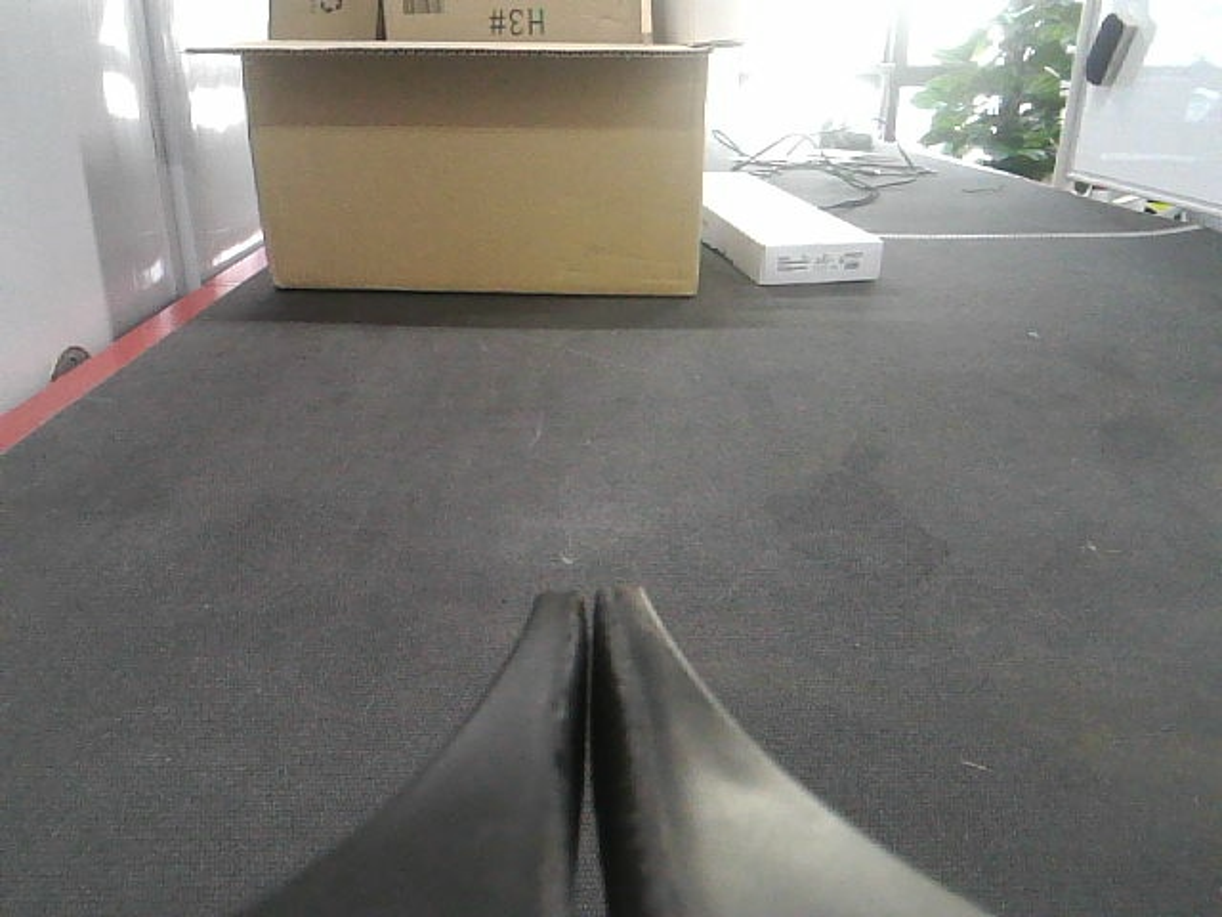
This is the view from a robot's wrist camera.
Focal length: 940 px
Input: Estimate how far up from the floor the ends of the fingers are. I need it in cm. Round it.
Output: 17 centimetres.
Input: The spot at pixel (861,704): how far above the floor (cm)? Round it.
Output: 0 centimetres.
